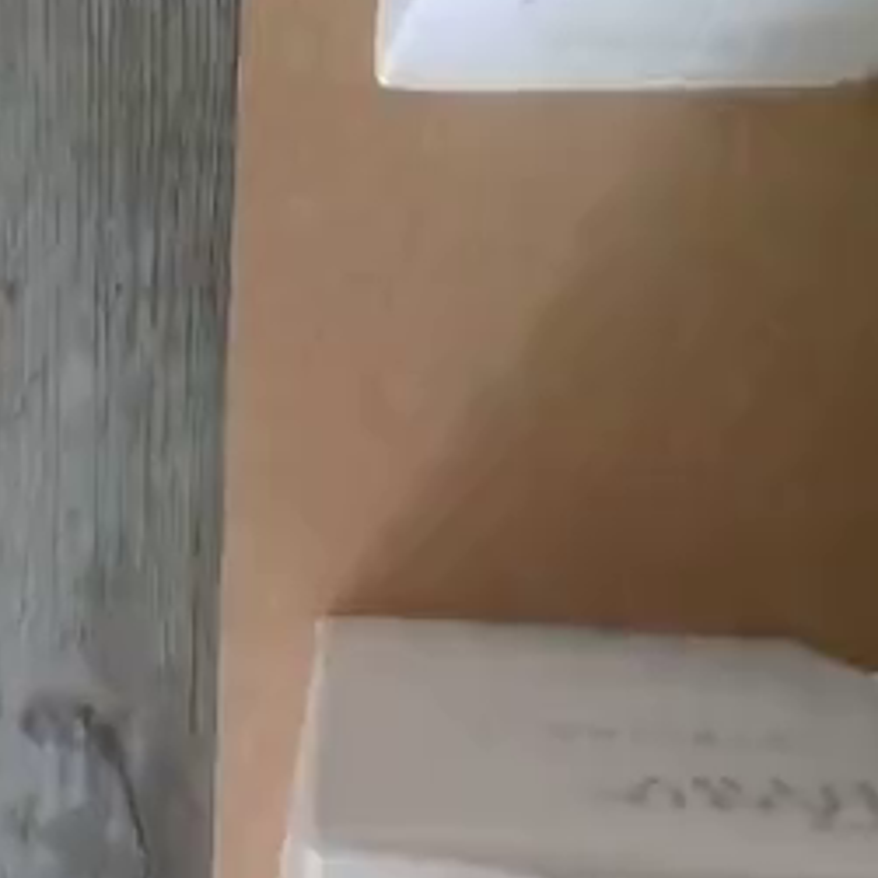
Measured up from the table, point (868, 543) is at 0.0cm.
